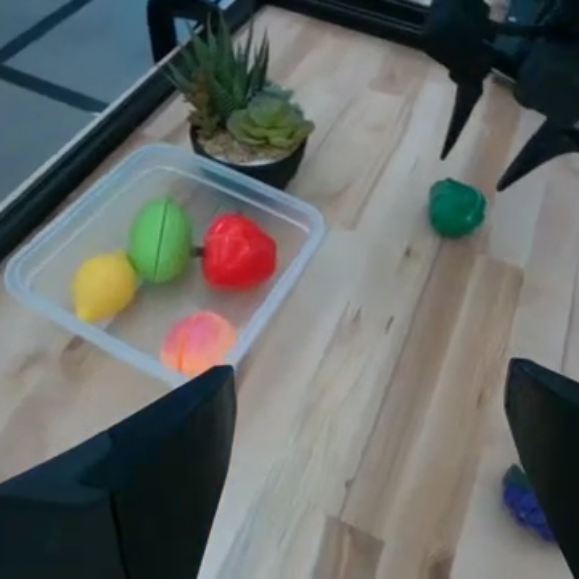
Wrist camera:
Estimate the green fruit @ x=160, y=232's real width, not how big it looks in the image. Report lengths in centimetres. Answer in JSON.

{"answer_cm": 4.7}

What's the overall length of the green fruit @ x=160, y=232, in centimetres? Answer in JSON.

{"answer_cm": 6.8}

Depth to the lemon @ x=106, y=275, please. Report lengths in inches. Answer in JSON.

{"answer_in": 14.8}

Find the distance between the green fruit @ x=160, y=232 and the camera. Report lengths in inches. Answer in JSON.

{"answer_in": 15.5}

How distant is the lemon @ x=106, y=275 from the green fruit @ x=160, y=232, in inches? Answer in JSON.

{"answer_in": 2.0}

